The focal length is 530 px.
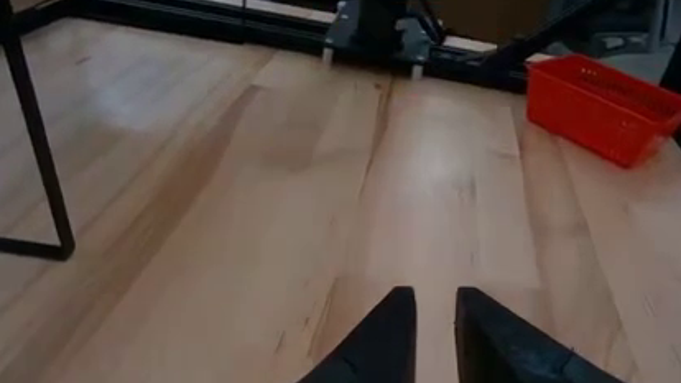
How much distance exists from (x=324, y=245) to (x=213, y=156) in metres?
0.14

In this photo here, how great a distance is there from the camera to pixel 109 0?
67.0 centimetres

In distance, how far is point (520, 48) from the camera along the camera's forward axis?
0.62 m

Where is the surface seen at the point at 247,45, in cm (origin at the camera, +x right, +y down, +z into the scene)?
(-10.7, -17.2, 65.6)

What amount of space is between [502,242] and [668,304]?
0.12 metres

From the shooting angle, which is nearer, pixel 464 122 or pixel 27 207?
pixel 27 207

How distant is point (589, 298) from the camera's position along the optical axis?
0.34 metres

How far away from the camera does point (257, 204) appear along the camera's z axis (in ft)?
1.28

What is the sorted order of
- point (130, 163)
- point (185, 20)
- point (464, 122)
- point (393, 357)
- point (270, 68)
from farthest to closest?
point (185, 20), point (270, 68), point (464, 122), point (130, 163), point (393, 357)

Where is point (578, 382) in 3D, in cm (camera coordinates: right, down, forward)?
(3.0, 2.4, 6.3)

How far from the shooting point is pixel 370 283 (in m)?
0.33

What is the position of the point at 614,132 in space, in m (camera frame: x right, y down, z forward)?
(0.268, -0.058, 0.500)

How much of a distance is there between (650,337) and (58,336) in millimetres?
340

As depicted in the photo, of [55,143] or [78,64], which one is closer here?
[55,143]

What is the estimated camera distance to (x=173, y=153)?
43.6 cm

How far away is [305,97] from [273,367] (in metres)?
0.34

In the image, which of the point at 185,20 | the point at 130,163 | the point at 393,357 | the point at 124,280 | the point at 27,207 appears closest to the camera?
the point at 393,357

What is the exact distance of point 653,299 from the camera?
0.35 metres

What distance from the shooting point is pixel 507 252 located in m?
0.37

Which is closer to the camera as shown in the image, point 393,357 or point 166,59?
point 393,357

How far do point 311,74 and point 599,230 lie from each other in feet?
1.15

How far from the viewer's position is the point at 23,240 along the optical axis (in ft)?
1.09

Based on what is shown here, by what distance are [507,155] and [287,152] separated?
20.9 centimetres
